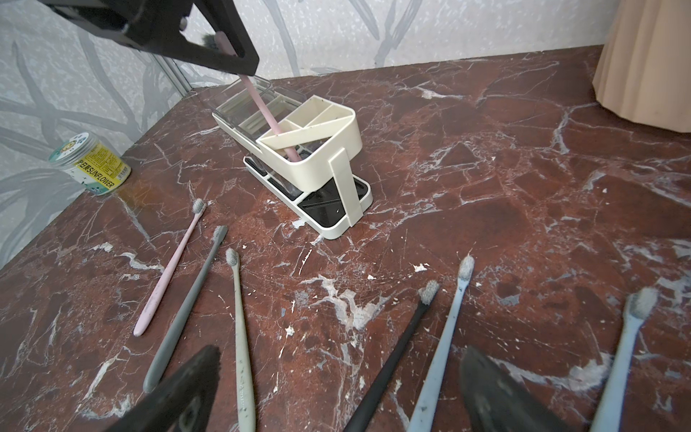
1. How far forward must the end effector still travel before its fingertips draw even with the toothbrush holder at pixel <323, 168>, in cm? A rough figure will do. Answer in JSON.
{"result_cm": 15}
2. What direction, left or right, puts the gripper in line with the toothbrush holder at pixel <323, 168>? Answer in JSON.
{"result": "left"}
